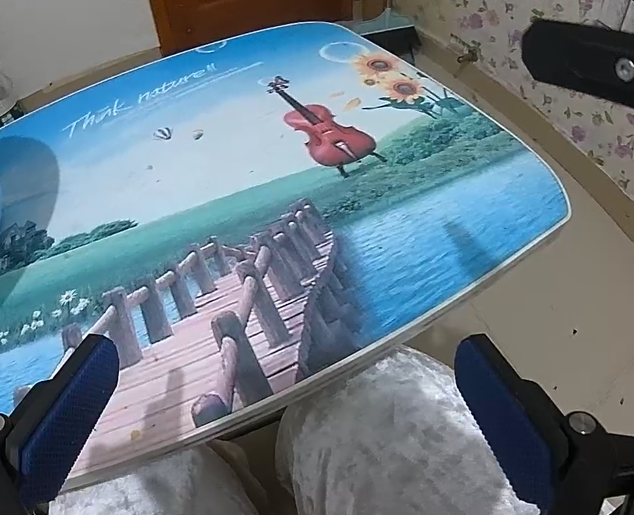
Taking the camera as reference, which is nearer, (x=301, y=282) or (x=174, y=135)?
(x=301, y=282)

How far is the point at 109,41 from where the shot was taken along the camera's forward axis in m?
1.275

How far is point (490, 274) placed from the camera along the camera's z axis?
0.195 meters

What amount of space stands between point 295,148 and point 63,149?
193 millimetres

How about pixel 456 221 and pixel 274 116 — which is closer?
pixel 456 221

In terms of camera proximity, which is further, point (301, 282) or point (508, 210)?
point (508, 210)

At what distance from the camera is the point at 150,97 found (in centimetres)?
31.2

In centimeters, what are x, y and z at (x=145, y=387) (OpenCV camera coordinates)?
(-7.5, 6.0, 16.1)

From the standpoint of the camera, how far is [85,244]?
21.0 cm

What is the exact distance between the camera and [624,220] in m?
0.897

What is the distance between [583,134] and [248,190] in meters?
1.145

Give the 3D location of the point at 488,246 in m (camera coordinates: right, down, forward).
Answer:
(0.094, -0.004, 0.205)

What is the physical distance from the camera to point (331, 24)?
15.75 inches

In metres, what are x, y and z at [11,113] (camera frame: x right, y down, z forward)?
(-1.169, -0.530, 1.138)

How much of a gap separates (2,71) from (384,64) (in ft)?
5.272

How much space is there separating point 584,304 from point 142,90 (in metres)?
0.954

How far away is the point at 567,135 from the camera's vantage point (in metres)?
1.016

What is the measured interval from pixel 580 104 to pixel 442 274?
1102mm

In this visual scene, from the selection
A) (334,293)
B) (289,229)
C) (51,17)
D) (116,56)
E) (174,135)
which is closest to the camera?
(334,293)

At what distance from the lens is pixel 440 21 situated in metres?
1.288

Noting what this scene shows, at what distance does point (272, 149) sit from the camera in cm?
25.8

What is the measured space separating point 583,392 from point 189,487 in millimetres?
792

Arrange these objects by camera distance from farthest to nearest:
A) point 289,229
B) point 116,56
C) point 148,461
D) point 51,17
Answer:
point 116,56 > point 51,17 > point 289,229 > point 148,461
